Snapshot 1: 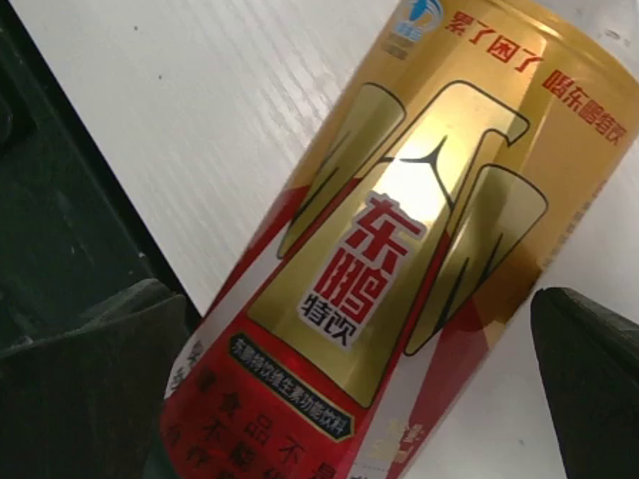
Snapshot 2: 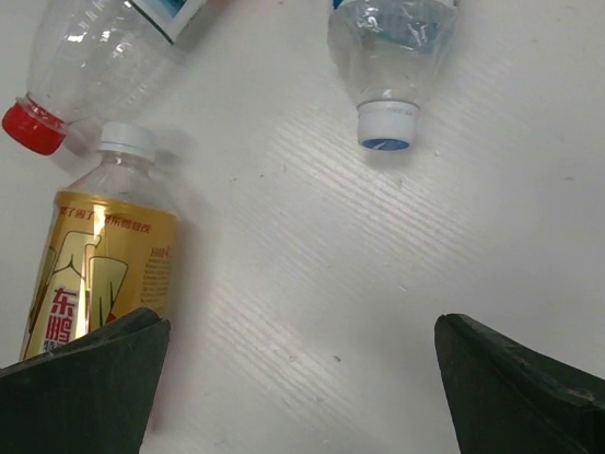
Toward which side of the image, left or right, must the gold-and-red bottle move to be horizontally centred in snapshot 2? Right
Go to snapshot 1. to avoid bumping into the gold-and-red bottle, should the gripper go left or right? Left
